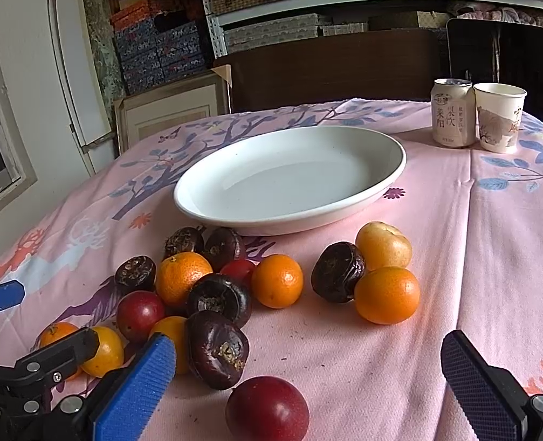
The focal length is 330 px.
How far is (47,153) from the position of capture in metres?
1.230

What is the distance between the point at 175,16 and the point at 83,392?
5.812 feet

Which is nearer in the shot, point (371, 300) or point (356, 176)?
point (371, 300)

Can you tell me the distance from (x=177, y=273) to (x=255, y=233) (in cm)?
7.8

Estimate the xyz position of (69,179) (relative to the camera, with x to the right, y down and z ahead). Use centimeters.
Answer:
(-95.8, -20.3, 135.6)

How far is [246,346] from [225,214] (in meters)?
0.180

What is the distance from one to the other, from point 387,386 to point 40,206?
151.3 centimetres

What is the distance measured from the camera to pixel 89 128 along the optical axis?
1.432 m

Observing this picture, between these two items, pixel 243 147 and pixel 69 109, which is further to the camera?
pixel 69 109

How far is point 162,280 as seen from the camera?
0.235 metres

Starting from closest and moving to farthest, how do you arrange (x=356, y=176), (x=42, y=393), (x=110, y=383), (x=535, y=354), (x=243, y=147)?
(x=110, y=383) → (x=42, y=393) → (x=535, y=354) → (x=356, y=176) → (x=243, y=147)

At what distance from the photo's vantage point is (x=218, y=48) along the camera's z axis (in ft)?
4.242

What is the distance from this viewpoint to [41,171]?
1.207 meters

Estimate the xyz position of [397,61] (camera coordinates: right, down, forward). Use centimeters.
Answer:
(44.2, -59.5, 105.8)

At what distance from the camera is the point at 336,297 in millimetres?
212

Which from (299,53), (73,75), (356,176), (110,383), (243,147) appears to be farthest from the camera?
(73,75)

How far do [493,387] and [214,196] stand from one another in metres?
0.358

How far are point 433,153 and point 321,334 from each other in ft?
1.009

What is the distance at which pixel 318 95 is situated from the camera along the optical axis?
1.229 m

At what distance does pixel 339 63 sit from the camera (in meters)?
1.145

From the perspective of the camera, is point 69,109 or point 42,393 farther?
point 69,109

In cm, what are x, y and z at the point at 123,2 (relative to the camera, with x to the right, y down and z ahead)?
(-81.0, -114.5, 134.9)

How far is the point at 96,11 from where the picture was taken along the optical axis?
129.7 centimetres
